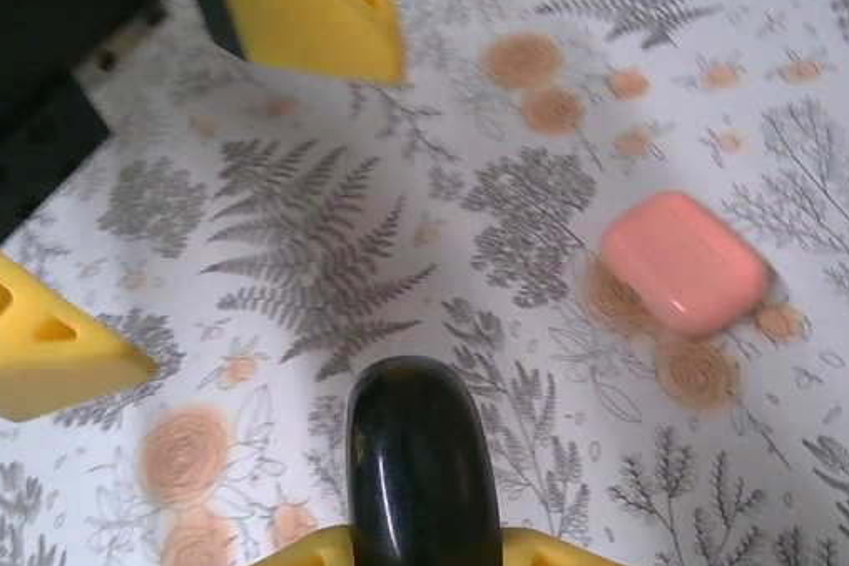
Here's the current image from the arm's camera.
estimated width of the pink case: 2.3 inches
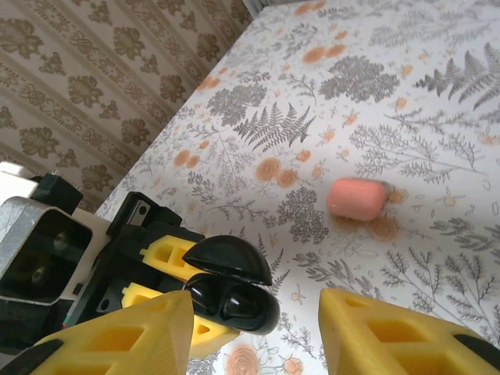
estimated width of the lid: 0.7 inches
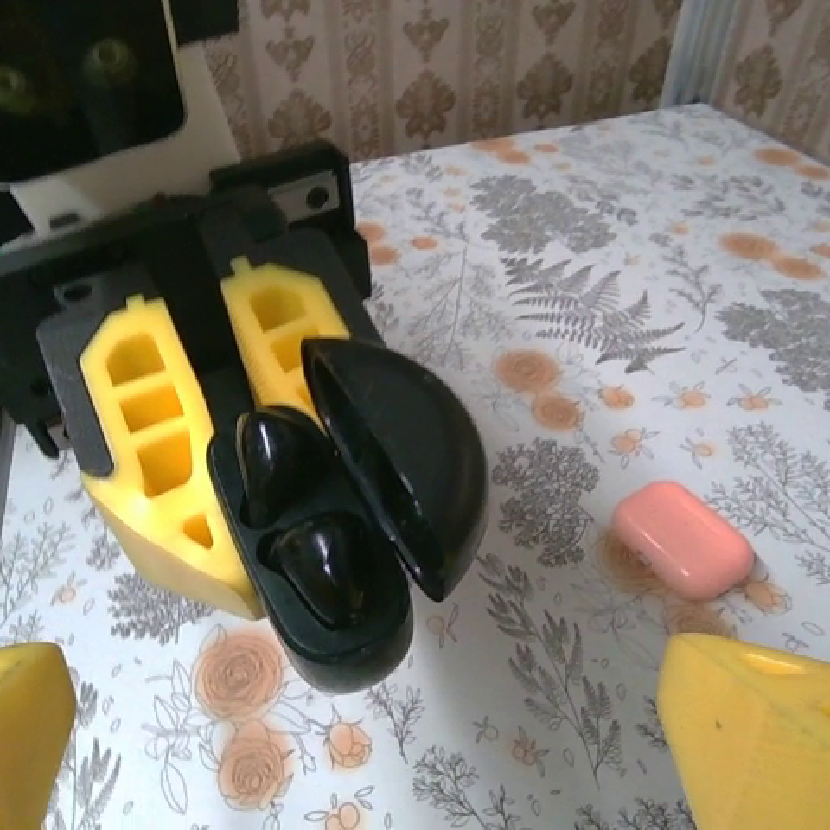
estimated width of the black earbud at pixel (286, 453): 0.6 inches
